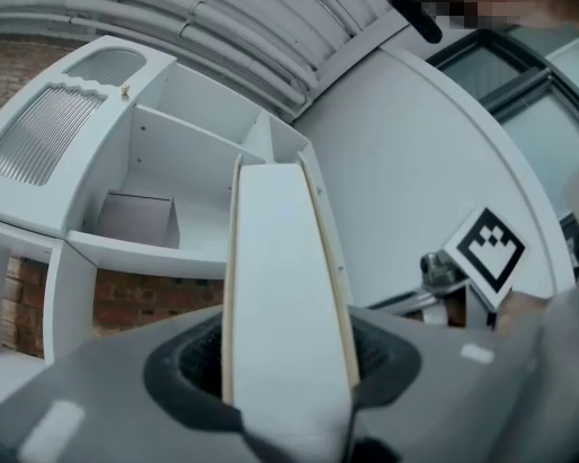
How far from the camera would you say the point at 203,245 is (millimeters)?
Approximately 506 millimeters.
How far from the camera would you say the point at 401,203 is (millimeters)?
Approximately 747 millimeters.
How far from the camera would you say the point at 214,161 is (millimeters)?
Approximately 458 millimeters.
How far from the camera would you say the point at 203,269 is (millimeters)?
Approximately 350 millimeters.
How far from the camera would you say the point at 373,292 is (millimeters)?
Approximately 792 millimeters.
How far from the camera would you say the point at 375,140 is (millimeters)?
Approximately 878 millimeters.
